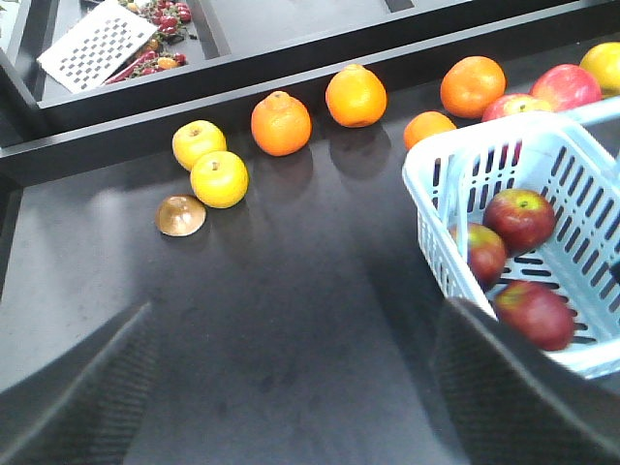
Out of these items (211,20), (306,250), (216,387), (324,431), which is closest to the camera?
(324,431)

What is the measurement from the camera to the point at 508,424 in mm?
87

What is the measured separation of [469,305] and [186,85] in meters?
0.804

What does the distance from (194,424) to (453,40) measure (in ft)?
2.225

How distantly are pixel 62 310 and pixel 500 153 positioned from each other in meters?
0.574

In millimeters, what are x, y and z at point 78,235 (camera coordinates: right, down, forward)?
(-319, 35, 703)

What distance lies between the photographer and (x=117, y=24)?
1.004 metres

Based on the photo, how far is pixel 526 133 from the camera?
1.742 ft

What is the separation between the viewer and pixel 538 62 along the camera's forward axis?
82.7cm

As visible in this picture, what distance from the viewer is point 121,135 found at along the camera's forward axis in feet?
2.493

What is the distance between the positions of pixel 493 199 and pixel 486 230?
0.054 m

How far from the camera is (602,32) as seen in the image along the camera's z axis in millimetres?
841

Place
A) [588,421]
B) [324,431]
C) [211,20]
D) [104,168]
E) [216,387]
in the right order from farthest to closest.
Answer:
1. [211,20]
2. [104,168]
3. [216,387]
4. [324,431]
5. [588,421]

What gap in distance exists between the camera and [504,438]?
0.088m

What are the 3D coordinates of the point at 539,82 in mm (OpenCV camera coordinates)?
(338, -182, 679)

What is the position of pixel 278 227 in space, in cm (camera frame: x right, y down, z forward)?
(-2.8, 2.1, 66.7)

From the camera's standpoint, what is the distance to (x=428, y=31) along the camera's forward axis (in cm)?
88.0

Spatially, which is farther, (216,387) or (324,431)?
(216,387)

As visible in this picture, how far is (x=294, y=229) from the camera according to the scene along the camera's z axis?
26.01 inches

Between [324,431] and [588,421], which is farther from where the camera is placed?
[324,431]

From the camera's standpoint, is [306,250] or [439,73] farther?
[439,73]

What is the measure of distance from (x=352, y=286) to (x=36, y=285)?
0.425m

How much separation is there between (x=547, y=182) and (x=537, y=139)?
0.058m
